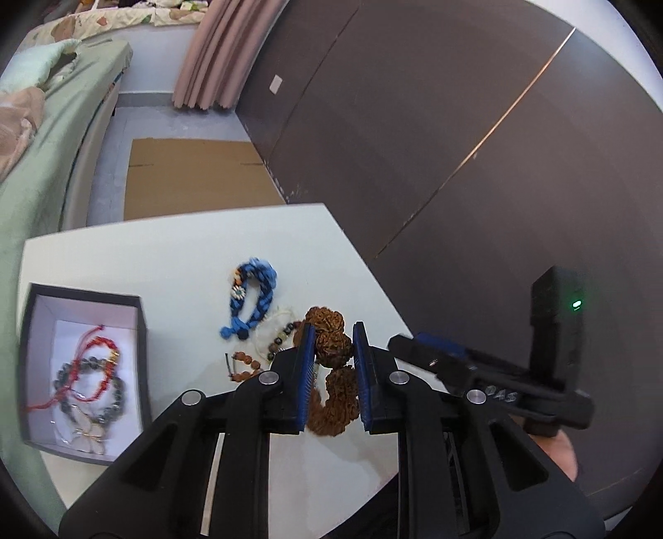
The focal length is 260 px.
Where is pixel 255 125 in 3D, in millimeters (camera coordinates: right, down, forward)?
(-436, -806, 1249)

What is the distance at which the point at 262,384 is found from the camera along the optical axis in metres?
0.074

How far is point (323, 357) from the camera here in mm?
134

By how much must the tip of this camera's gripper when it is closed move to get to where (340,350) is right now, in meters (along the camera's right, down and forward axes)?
(0.005, 0.011, 0.004)

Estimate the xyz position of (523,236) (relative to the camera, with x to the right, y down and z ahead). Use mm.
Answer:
(448, -70, 468)

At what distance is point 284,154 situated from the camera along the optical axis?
42.20 inches

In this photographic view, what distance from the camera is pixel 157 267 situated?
0.696 feet

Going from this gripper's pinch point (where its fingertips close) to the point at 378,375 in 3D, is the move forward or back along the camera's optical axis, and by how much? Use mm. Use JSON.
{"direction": "back", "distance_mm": 48}

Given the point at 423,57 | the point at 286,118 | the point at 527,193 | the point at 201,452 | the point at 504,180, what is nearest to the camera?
the point at 201,452

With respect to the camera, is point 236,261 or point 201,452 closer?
point 201,452

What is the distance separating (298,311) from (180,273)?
0.433 ft

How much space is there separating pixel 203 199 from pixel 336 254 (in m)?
0.766

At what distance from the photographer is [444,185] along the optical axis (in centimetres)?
59.9

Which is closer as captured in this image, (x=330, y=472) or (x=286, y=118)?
(x=330, y=472)

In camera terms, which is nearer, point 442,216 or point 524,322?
point 524,322

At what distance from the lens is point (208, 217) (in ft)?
0.922

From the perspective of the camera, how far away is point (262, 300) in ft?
0.809

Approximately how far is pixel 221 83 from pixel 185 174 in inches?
31.03

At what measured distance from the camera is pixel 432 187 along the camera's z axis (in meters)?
0.626

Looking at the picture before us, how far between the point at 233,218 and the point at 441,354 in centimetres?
27.3

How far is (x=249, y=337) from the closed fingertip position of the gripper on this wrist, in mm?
127

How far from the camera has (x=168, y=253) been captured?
0.228 m

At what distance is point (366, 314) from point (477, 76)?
2.195 feet

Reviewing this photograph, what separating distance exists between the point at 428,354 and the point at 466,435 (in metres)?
0.118

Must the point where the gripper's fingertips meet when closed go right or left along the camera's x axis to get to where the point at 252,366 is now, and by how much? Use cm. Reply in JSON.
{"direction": "left", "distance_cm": 7.0}

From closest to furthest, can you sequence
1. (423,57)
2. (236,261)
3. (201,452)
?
(201,452) → (236,261) → (423,57)

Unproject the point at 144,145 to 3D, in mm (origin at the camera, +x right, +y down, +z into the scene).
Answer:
(-889, -576, 866)
